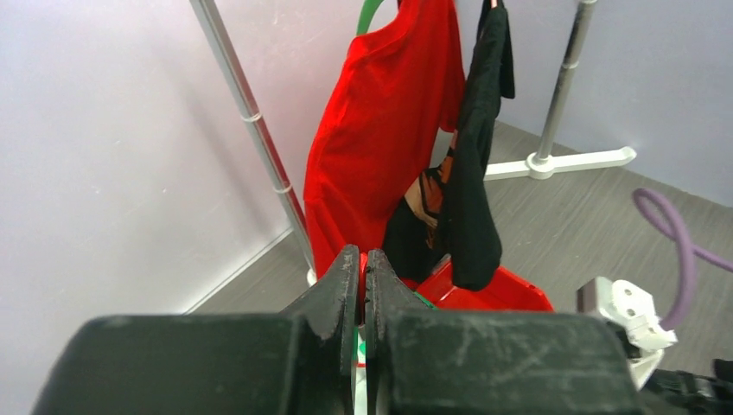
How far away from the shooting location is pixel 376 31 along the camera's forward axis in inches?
15.38

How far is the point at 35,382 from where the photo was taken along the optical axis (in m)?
0.562

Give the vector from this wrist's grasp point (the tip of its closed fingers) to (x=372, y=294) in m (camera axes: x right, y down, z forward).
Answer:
(0.004, 0.004, -0.054)

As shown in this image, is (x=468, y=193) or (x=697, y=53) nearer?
(x=468, y=193)

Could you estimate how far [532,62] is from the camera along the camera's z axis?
79.8 cm

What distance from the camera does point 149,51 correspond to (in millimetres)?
481

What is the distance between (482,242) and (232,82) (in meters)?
0.308

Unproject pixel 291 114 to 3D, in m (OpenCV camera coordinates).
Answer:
(-0.138, -0.176, 0.691)

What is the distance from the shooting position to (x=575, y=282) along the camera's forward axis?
2.035ft

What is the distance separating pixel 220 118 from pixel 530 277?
579 mm

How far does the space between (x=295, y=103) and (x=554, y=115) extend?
471 mm

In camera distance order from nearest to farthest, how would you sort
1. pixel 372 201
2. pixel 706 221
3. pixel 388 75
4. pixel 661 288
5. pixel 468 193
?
pixel 468 193, pixel 388 75, pixel 372 201, pixel 661 288, pixel 706 221

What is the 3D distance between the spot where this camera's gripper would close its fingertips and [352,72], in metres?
0.270

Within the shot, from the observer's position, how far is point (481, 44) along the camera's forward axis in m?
0.396

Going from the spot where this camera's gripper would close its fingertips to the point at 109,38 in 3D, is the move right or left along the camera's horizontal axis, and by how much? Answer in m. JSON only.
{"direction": "left", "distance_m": 0.307}

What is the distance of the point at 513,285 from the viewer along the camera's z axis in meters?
0.564

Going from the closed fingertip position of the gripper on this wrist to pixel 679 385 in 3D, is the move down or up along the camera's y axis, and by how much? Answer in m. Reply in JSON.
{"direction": "down", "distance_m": 0.112}

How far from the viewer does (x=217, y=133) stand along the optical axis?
0.603 meters

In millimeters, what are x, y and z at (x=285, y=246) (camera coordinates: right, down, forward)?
(-165, 76, 768)

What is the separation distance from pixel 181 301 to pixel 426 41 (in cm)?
61.2

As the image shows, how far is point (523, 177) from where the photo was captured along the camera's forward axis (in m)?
0.788

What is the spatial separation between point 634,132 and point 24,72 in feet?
3.175

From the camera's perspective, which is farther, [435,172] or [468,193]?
[435,172]

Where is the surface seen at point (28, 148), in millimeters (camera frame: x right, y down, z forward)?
(-398, -73, 436)

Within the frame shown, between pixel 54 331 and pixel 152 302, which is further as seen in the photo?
pixel 152 302

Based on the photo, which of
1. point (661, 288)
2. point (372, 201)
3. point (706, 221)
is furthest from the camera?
point (706, 221)

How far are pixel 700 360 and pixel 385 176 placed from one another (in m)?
0.512
